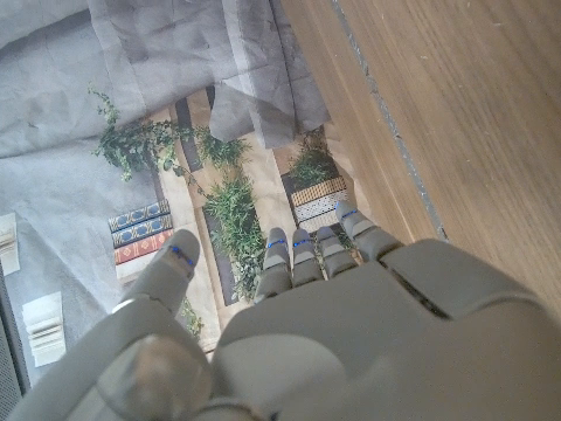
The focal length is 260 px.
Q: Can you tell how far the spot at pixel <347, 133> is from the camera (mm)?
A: Estimated at 497 millimetres.
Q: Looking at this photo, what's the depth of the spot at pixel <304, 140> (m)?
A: Roughly 0.576 metres.
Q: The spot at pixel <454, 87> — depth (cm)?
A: The camera is 18.0 centimetres from the spot at pixel <454, 87>.
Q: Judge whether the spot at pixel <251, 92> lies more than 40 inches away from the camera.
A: No.
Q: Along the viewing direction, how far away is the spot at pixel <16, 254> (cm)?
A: It's roughly 63.7 centimetres from the lens.
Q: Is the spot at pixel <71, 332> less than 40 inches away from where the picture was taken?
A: Yes.
